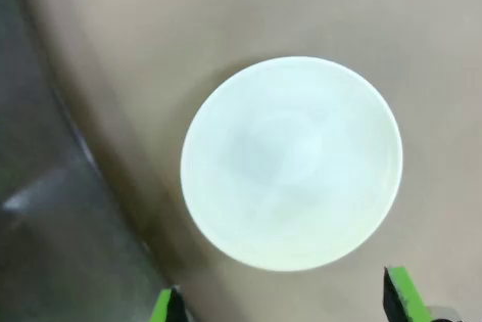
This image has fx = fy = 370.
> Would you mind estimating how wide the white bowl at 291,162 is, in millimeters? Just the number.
110
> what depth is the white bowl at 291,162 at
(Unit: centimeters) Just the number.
18.6
